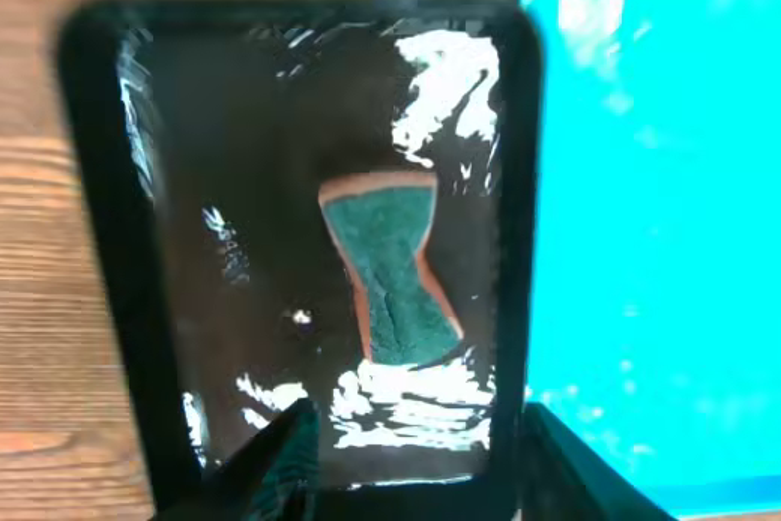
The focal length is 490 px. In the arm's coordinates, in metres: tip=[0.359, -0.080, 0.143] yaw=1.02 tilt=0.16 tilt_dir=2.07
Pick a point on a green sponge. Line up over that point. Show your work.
Green sponge: at (392, 274)
Spot straight below the gripper: (394, 234)
Error right in the image ≈ 0.000 m
Error up in the image ≈ -0.019 m
Image right, in the arm's axes = (cos(yaw), sin(yaw)) = (cos(1.02), sin(1.02)) = (0.523, 0.852)
Image up, in the arm's axes = (-sin(yaw), cos(yaw)) = (-0.852, 0.523)
Move = error right × image right + error up × image up = 0.000 × (0.523, 0.852) + (-0.019) × (-0.852, 0.523) = (0.016, -0.010) m
New position = tip + move = (0.359, -0.080) + (0.016, -0.010) = (0.375, -0.090) m
Length of the move = √(0.016² + (-0.010)²) = 0.019 m
Lined up already (within 0.02 m)? 0.019 < 0.02, so yes
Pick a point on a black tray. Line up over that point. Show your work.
Black tray: at (135, 281)
Spot straight below the gripper: (394, 234)
Error right in the image ≈ -0.126 m
Error up in the image ≈ -0.027 m
Image right, in the arm's axes = (cos(yaw), sin(yaw)) = (cos(1.02), sin(1.02)) = (0.523, 0.852)
Image up, in the arm's axes = (-sin(yaw), cos(yaw)) = (-0.852, 0.523)
Move = error right × image right + error up × image up = -0.126 × (0.523, 0.852) + (-0.027) × (-0.852, 0.523) = (-0.043, -0.121) m
New position = tip + move = (0.359, -0.080) + (-0.043, -0.121) = (0.316, -0.201) m
Length of the move = √((-0.043)² + (-0.121)²) = 0.128 m
Lined up already (within 0.02 m)? 0.128 ≥ 0.02, so no
